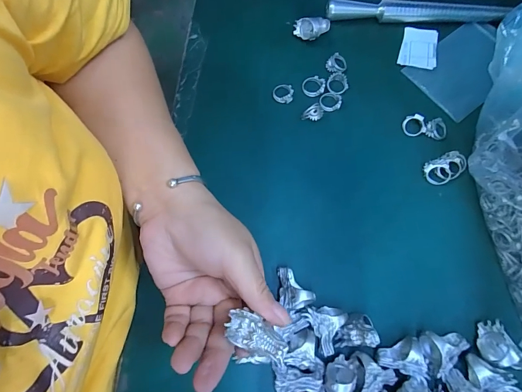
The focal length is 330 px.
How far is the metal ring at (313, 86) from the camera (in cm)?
35.0
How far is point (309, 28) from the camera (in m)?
0.349
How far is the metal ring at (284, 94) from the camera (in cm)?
34.8
